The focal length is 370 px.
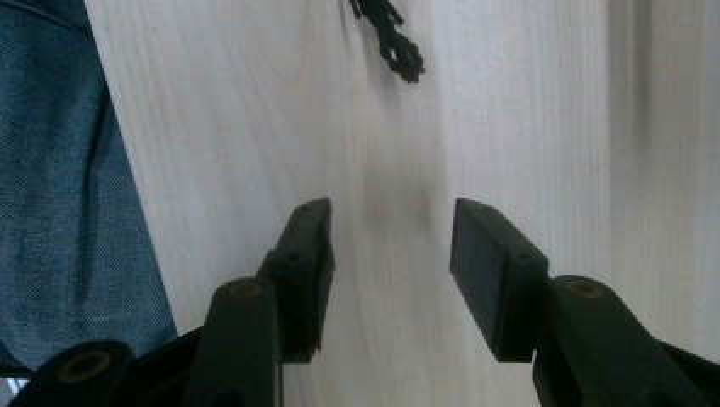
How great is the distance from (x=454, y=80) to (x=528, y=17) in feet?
0.096

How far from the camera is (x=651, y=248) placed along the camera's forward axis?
0.430ft

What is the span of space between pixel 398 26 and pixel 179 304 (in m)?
0.129

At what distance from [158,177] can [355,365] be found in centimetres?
10.4

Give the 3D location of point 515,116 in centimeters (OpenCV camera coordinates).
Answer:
(5.2, -2.9, 12.2)

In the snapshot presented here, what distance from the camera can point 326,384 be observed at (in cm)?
15.0

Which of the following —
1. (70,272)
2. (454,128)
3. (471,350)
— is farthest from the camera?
(70,272)

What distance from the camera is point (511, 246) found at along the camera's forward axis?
7.4cm

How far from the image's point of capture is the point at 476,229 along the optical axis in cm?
8.7

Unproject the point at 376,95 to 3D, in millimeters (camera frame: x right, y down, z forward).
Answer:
(6, -35, 122)

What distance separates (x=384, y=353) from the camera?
0.146 m

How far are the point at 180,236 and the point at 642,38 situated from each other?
6.67 inches

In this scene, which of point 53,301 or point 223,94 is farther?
point 53,301

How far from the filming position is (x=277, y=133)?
0.126 m

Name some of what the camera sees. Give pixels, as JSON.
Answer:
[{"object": "cord", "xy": [391, 39]}]

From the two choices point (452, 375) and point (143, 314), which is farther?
point (143, 314)

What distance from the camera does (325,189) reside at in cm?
13.0

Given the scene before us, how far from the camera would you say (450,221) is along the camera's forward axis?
131 mm
